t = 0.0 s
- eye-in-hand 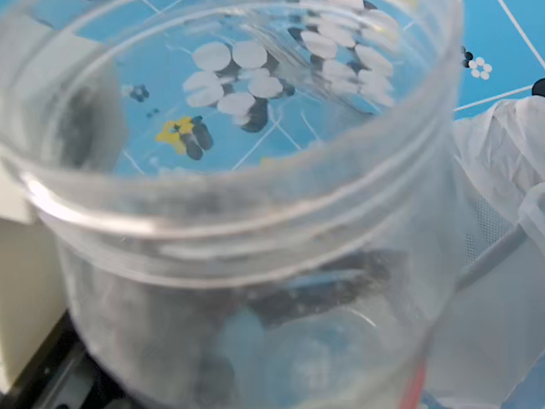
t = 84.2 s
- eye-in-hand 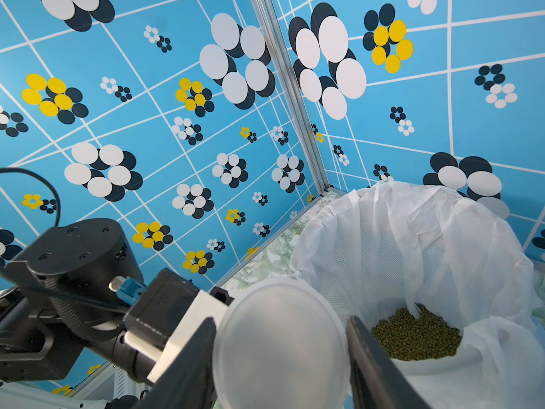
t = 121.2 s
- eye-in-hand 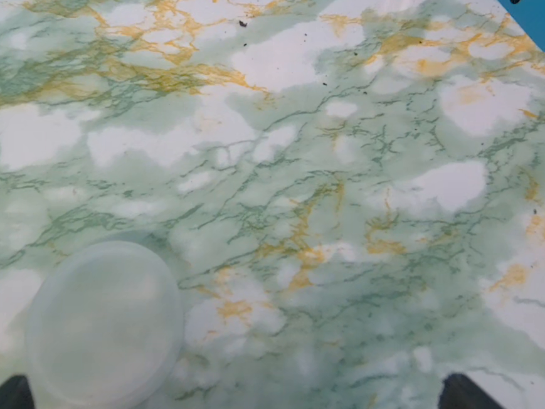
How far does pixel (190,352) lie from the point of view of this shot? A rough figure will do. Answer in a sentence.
Pixel (190,352) appears at a camera distance of 0.16 metres.

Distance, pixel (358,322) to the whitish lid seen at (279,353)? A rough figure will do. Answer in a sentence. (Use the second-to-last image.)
The distance from pixel (358,322) to the whitish lid seen at (279,353) is 0.03 metres.

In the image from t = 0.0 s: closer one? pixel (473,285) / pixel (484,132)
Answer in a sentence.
Of pixel (484,132) and pixel (473,285), the one nearer the lens is pixel (473,285).

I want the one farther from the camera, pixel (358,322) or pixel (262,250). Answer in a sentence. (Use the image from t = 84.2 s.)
When pixel (358,322) and pixel (262,250) are compared by camera distance, the farther is pixel (262,250).

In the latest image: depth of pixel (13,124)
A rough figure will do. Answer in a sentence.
The photo places pixel (13,124) at a depth of 0.20 metres.

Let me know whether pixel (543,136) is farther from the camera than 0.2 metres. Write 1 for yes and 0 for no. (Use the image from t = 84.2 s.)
1

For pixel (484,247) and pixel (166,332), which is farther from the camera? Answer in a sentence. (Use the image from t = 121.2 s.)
Of pixel (484,247) and pixel (166,332), the one with the larger depth is pixel (484,247).

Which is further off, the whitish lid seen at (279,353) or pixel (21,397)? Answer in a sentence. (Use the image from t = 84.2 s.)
Of the two, the whitish lid seen at (279,353) and pixel (21,397), the farther is pixel (21,397).

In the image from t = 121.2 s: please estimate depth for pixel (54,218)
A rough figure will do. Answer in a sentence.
The z-distance from the camera to pixel (54,218) is 0.18 metres.

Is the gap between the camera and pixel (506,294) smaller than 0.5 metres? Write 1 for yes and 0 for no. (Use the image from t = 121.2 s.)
1

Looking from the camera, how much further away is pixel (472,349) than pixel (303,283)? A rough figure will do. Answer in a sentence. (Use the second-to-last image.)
Along the optical axis, pixel (472,349) lies beyond pixel (303,283) by 0.08 metres.

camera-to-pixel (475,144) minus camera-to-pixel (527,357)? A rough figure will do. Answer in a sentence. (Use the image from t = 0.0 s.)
The extra depth of pixel (475,144) over pixel (527,357) is 0.17 metres.

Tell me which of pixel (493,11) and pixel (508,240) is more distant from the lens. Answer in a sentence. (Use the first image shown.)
When pixel (493,11) and pixel (508,240) are compared by camera distance, the farther is pixel (493,11).

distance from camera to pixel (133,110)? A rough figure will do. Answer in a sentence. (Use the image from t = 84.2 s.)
The range from the camera to pixel (133,110) is 0.54 metres.

